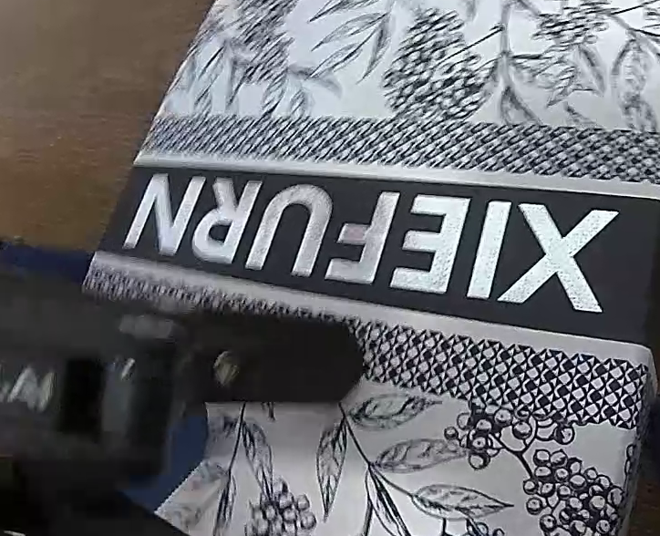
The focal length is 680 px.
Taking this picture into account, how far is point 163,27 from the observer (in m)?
0.310

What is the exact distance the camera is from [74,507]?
0.073 metres

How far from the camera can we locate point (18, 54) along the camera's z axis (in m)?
0.375

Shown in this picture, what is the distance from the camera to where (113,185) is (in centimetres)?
27.5

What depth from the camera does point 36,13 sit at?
39.1 cm

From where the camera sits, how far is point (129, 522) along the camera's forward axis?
7.0 centimetres

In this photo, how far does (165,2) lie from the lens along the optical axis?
0.322m

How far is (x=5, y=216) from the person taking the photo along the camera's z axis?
30.6 cm
